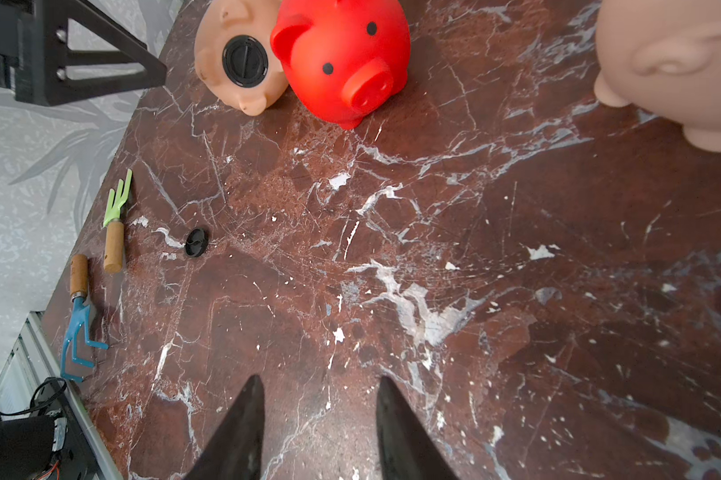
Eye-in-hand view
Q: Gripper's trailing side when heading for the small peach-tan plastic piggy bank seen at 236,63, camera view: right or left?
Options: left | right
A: right
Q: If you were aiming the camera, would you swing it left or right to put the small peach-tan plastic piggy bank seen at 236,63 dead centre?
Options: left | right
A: left
